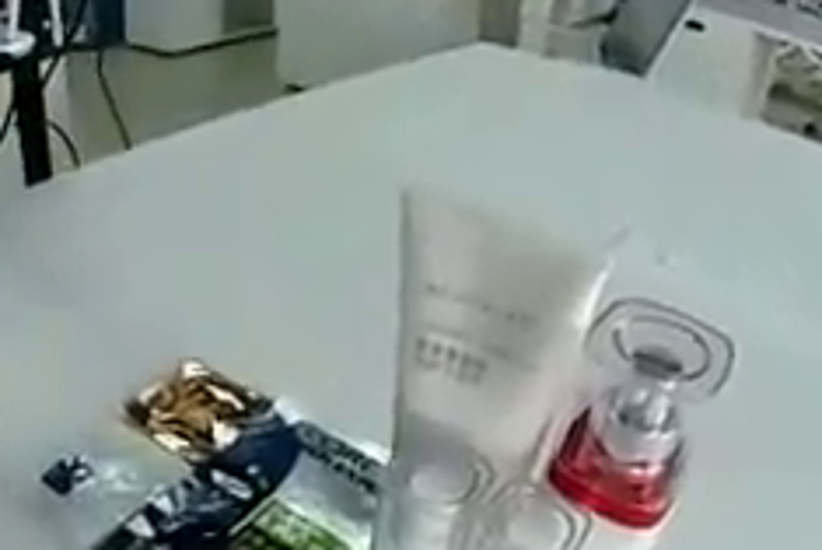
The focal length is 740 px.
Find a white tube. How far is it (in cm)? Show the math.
Position in the image: (501, 299)
Opposite edges: (399, 321), (583, 365)
Span in the image = √((583 − 399)² + (365 − 321)²) = 189 px
Real span ≈ 5.4 cm
Distance from the camera = focal length × real span / span in the image = 740 × 5.4 / 189 = 21.1 cm
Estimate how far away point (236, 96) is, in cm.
309.7
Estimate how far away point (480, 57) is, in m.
1.100
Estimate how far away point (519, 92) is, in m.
0.943
